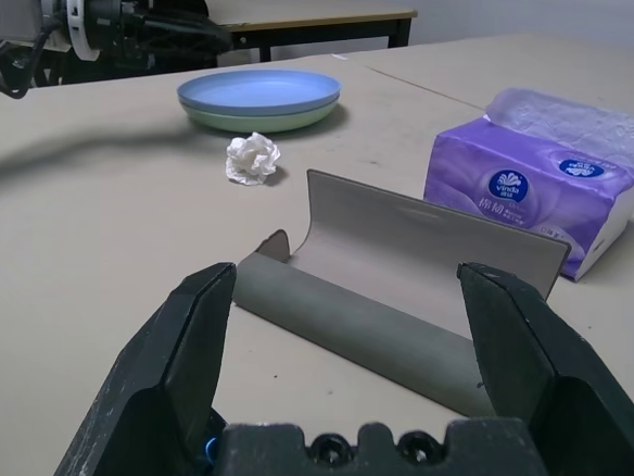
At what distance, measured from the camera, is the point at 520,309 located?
94mm

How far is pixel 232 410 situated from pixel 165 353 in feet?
0.39

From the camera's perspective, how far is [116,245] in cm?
28.8

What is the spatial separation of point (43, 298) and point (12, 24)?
23.8cm

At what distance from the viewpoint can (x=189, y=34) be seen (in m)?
0.37

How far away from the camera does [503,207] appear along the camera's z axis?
0.29 m

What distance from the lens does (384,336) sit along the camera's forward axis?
19.8cm

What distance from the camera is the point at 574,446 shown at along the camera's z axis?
76 millimetres

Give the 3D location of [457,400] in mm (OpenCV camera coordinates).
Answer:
(61, 71, 187)

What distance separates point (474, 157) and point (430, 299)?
10.7 centimetres

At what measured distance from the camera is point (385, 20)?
1.40m

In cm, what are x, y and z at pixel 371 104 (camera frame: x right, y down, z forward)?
(7.3, -17.6, 57.3)

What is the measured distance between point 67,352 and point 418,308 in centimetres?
18.8

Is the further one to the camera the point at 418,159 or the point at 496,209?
the point at 418,159

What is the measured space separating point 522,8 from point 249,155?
1.39m

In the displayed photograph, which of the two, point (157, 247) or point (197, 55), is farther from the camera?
point (197, 55)

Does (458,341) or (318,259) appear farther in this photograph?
(318,259)

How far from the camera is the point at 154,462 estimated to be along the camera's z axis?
7.7 centimetres

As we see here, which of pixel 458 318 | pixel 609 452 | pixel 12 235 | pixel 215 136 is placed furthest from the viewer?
pixel 215 136

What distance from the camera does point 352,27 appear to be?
1344 mm

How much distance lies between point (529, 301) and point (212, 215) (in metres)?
0.26

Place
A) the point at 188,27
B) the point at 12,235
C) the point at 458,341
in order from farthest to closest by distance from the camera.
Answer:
the point at 188,27, the point at 12,235, the point at 458,341

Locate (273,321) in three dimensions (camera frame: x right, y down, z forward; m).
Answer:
(-0.024, 0.045, 0.230)
